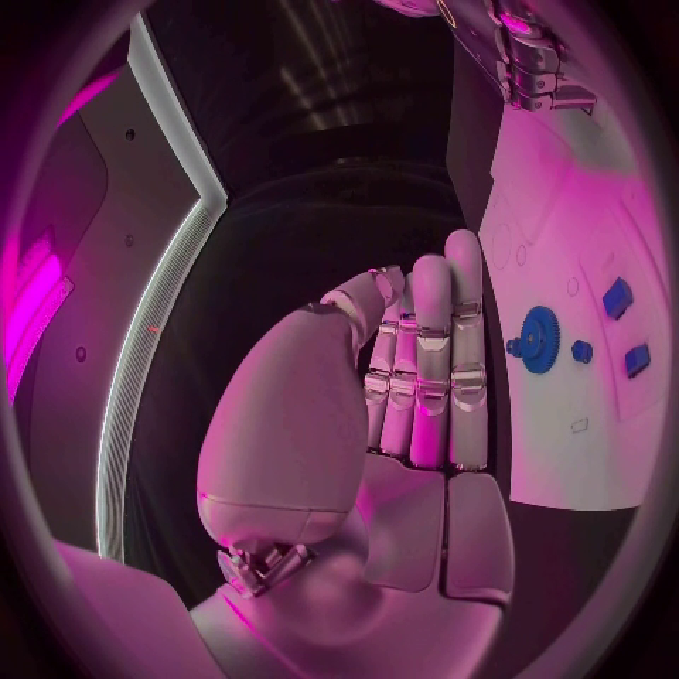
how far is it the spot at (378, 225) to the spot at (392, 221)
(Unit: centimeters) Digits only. 6.1
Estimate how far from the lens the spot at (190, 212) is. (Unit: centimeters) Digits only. 109.8
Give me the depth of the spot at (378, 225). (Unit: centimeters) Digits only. 71.2
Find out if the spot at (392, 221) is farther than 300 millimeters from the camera Yep.
